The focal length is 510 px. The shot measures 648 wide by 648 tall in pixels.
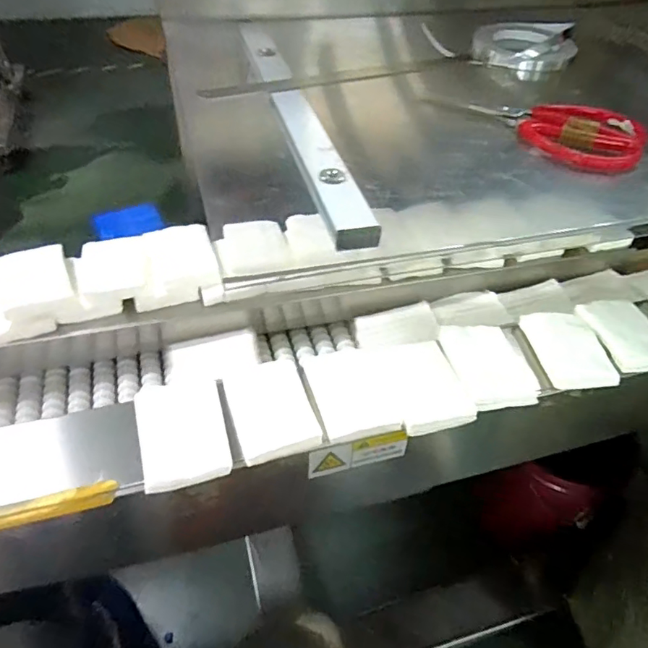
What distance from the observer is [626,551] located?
1.115 m

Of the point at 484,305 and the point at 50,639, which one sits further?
the point at 50,639

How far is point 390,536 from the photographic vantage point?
1.386m

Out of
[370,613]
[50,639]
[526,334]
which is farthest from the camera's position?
[370,613]

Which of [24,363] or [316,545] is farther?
[316,545]

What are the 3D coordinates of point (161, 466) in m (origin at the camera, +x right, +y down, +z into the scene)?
(-0.139, 0.122, 0.439)

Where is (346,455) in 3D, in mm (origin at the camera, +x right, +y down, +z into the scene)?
(23, 131, 509)

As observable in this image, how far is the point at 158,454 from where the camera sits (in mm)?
447

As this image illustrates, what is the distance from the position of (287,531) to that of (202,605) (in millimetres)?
269

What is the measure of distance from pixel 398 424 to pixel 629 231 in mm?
475

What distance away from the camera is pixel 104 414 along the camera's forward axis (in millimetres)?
552

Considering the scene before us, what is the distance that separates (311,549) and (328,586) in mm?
107

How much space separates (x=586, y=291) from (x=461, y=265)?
0.184m

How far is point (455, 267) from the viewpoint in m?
0.674

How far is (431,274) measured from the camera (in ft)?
2.193

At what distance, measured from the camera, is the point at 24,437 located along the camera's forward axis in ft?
1.659

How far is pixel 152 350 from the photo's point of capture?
0.649 meters

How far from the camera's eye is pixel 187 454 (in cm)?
45.3

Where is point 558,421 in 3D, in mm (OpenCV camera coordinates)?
(545, 228, 1194)

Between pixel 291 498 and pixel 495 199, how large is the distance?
0.688 meters

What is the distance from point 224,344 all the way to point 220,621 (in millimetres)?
933

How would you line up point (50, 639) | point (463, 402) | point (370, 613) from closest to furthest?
point (463, 402), point (50, 639), point (370, 613)
